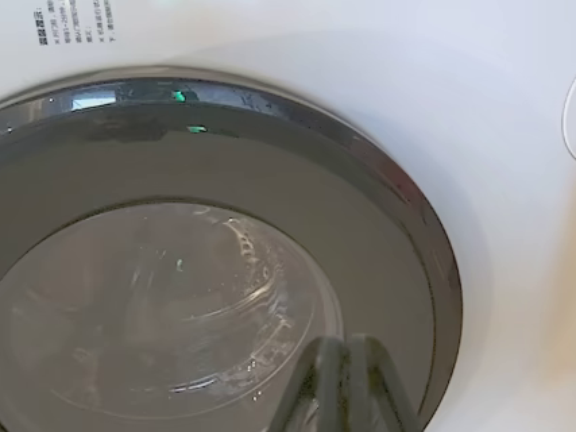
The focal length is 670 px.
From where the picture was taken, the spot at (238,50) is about 0.45 m away.
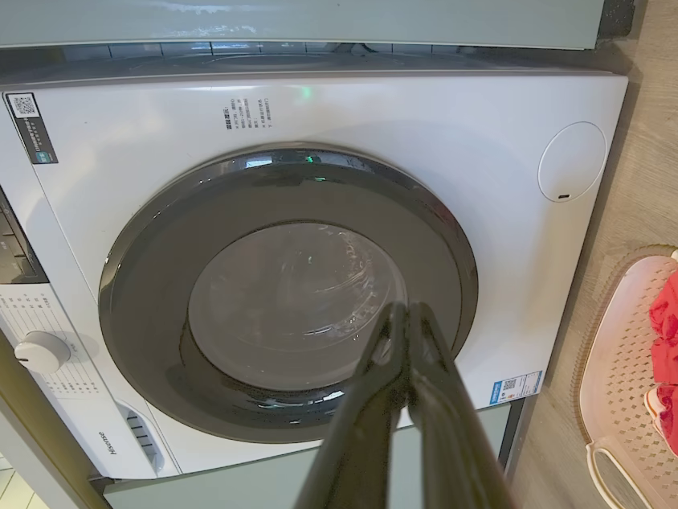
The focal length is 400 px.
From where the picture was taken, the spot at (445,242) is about 0.49 m away.
